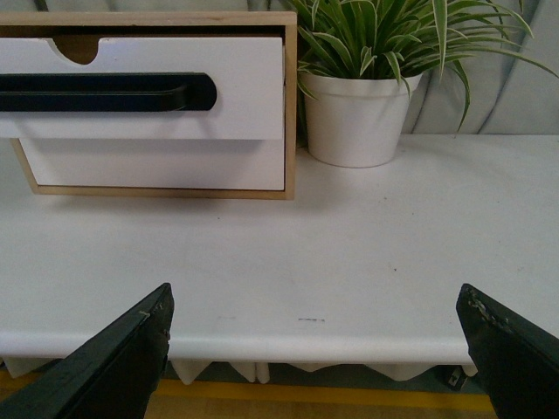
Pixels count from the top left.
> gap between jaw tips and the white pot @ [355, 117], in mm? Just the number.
419
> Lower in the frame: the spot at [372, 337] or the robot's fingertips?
the spot at [372, 337]
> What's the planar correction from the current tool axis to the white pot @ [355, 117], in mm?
right 95, down 55
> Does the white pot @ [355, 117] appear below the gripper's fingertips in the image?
no
